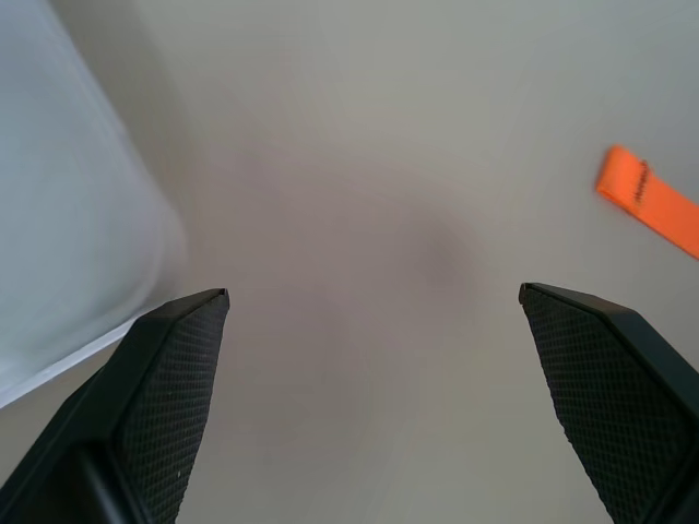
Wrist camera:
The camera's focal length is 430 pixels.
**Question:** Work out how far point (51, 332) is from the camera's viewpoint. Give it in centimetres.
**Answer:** 9.5 centimetres.

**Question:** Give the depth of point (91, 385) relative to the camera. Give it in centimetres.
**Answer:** 6.0 centimetres.

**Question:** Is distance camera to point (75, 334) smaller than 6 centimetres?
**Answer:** Nope.

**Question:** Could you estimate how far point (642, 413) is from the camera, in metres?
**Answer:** 0.061 metres.

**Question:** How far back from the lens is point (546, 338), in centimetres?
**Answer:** 9.0 centimetres.

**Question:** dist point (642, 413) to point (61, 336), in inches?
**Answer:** 4.4 inches.

